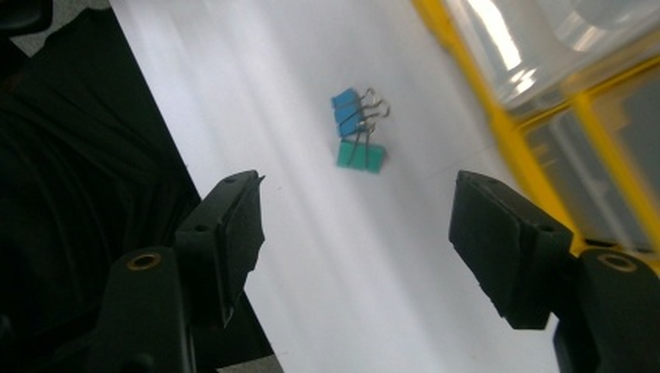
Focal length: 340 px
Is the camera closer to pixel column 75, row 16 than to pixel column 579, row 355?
No.

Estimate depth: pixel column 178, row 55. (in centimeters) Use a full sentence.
Pixel column 178, row 55 has a depth from the camera of 36 cm.

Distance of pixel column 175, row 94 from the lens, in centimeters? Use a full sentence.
The range from the camera to pixel column 175, row 94 is 36 cm.

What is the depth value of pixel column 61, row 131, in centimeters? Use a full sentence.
From where the picture was taken, pixel column 61, row 131 is about 39 cm away.

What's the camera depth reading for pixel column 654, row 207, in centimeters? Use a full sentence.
The distance between the camera and pixel column 654, row 207 comes out to 21 cm.

